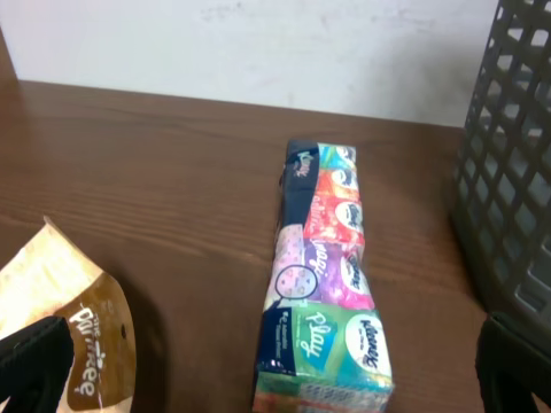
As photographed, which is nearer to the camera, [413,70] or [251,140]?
[251,140]

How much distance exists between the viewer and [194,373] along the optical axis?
246 millimetres

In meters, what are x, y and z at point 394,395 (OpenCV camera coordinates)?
(0.077, 0.124, 0.249)

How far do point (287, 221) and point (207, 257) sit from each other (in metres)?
0.090

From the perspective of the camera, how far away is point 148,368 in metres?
0.246

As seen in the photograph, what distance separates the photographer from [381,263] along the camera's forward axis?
348 mm

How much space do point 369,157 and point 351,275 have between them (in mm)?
289

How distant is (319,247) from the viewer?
0.262 metres

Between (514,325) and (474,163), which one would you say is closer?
(514,325)

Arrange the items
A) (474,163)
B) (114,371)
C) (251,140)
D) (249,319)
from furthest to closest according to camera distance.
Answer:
(251,140) > (474,163) > (249,319) > (114,371)

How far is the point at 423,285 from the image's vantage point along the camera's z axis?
0.330 meters

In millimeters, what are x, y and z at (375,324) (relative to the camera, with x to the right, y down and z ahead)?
(59, 70, 224)

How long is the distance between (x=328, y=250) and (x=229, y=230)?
0.440ft

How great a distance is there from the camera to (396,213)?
0.409m

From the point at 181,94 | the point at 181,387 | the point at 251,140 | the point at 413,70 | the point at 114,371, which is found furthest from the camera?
the point at 181,94

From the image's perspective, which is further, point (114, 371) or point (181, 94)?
point (181, 94)

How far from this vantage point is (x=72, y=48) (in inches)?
23.68

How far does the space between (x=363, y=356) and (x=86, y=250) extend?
254 millimetres

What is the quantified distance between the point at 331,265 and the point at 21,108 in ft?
1.856

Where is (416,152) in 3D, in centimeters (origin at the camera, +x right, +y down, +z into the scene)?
(19.1, -7.5, 52.4)

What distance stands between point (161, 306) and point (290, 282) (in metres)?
0.115

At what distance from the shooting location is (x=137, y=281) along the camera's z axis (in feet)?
0.997

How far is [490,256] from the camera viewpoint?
0.297 metres
